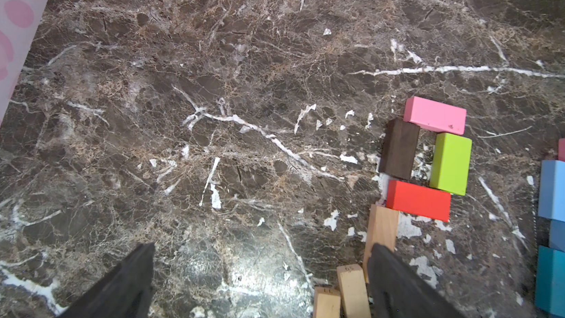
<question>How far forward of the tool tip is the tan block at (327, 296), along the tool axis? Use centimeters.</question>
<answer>Looks like 7.5 centimeters.</answer>
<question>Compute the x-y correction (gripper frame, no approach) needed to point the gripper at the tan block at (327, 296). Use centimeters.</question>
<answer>Shift 6.8 centimeters to the right and 16.5 centimeters down.</answer>
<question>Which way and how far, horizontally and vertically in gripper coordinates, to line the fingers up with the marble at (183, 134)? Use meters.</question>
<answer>Aligning the claw with the marble at (183, 134) in the end effector's frame takes 0.095 meters to the left and 0.045 meters down.</answer>
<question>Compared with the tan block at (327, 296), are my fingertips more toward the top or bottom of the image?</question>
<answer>The fingertips are closer to the top edge than the tan block at (327, 296).</answer>
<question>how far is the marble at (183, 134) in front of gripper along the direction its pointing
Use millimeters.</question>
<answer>Approximately 182 millimeters.</answer>
